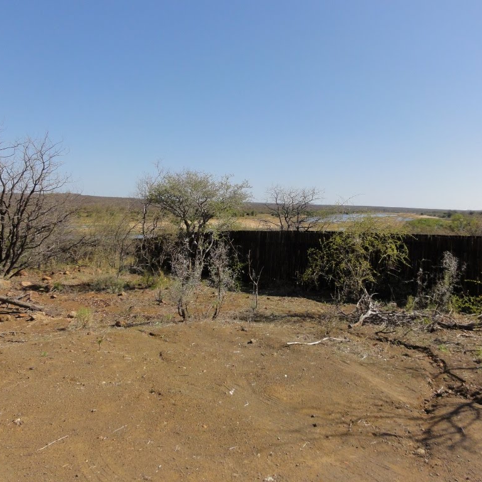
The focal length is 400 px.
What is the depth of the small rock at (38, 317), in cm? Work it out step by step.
Endpoints: (29, 316), (49, 317)
Actual span: about 34.3 cm
Span in pixels = sqrt((49 - 29)^2 + (317 - 316)^2) = 20 px
Depth = focal length * actual span / span in pixels = 400 * 34.3 / 20 = 686.0 cm
